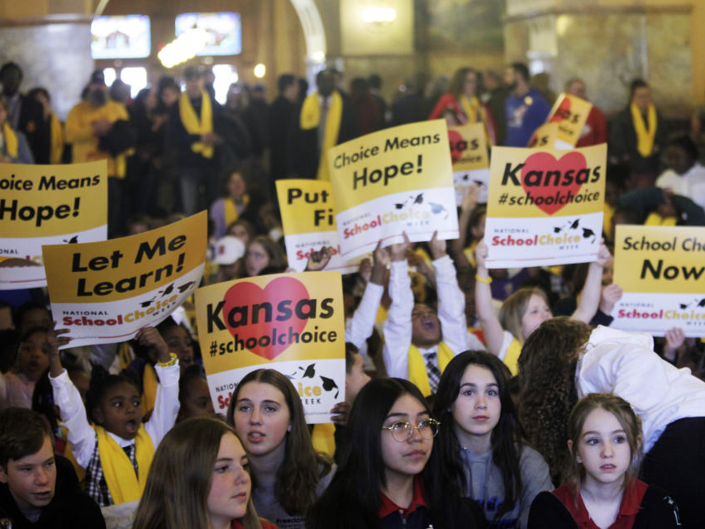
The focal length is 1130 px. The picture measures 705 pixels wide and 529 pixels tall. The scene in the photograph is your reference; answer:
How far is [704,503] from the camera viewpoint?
14.9 ft

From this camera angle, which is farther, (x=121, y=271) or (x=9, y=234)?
(x=9, y=234)

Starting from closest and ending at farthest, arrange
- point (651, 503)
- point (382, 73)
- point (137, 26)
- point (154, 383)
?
point (651, 503)
point (154, 383)
point (382, 73)
point (137, 26)

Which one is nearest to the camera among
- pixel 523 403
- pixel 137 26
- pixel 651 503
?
pixel 651 503

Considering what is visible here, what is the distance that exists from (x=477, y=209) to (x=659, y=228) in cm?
249

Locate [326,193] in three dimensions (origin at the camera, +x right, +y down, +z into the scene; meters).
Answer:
(-0.18, -0.49, 7.80)

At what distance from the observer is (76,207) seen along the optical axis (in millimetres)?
6958

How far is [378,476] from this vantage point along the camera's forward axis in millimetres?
4130

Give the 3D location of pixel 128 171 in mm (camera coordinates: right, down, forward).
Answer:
(-2932, -1217, 14748)

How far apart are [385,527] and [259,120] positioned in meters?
13.5

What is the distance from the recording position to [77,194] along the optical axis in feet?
22.9

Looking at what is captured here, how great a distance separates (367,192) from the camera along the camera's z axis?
6.71 meters

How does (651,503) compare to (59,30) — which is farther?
(59,30)

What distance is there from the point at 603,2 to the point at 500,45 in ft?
29.3

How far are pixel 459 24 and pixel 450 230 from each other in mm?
20013

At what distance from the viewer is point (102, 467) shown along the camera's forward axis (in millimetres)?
5391

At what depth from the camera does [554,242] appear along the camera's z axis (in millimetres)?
7071

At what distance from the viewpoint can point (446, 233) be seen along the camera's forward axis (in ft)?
21.6

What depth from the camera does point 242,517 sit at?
3929mm

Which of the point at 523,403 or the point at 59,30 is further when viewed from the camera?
the point at 59,30

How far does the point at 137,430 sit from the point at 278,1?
28603mm

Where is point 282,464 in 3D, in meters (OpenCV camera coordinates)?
(-0.30, 0.86, 4.85)

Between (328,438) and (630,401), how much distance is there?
189 centimetres
